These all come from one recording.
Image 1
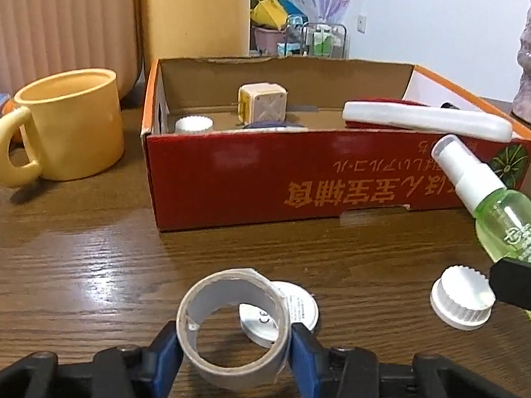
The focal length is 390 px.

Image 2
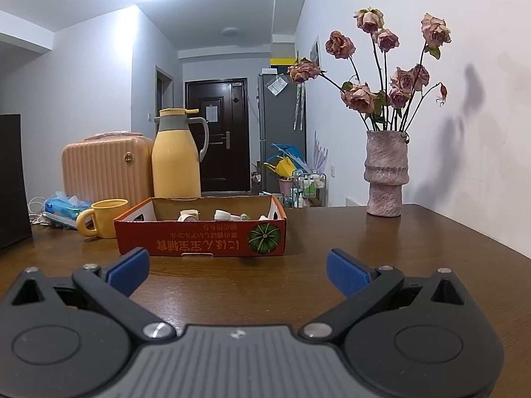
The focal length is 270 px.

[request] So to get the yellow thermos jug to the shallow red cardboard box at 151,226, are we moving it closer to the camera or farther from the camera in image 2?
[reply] closer
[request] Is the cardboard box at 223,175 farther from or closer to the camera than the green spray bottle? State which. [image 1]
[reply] farther
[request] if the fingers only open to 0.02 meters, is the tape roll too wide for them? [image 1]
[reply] yes
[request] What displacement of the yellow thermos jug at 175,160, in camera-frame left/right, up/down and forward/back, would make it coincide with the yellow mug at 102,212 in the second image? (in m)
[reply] 0.143 meters left; 0.129 meters down; 0.153 meters back
